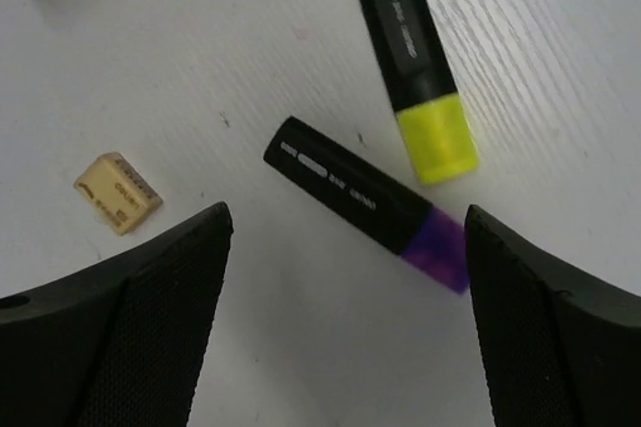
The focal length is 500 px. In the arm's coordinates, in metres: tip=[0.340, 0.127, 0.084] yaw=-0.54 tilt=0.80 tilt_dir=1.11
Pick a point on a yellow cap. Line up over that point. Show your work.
Yellow cap: pixel (435, 132)
Spot straight below the gripper: (363, 188)
Offset right in the image ≈ 0.030 m
Offset up in the image ≈ 0.024 m
Image right, in the arm's axes = (cos(yaw), sin(yaw)) = (cos(-0.54), sin(-0.54)) = (0.858, -0.514)
Image up, in the arm's axes = (-sin(yaw), cos(yaw)) = (0.514, 0.858)
Move = offset right * image right + offset up * image up = 0.030 * (0.858, -0.514) + 0.024 * (0.514, 0.858) = (0.038, 0.005) m
Goal = tip + move = (0.340, 0.127) + (0.038, 0.005) = (0.378, 0.132) m
Distance to move = sqrt(0.038^2 + 0.005^2) = 0.038 m
Lined up already (within 0.02 m)? 0.038 >= 0.02, so no
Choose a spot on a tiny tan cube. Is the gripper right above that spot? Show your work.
Tiny tan cube: pixel (123, 198)
Spot straight below the gripper: (363, 188)
Offset right in the image ≈ -0.109 m
Offset up in the image ≈ -0.008 m
Image right, in the arm's axes = (cos(yaw), sin(yaw)) = (cos(-0.54), sin(-0.54)) = (0.858, -0.514)
Image up, in the arm's axes = (-sin(yaw), cos(yaw)) = (0.514, 0.858)
Move = offset right * image right + offset up * image up = -0.109 * (0.858, -0.514) + (-0.008) * (0.514, 0.858) = (-0.098, 0.049) m
Goal = tip + move = (0.340, 0.127) + (-0.098, 0.049) = (0.242, 0.176) m
Distance to move = sqrt((-0.098)^2 + 0.049^2) = 0.110 m
Lined up (within 0.02 m)? 0.110 >= 0.02, so no
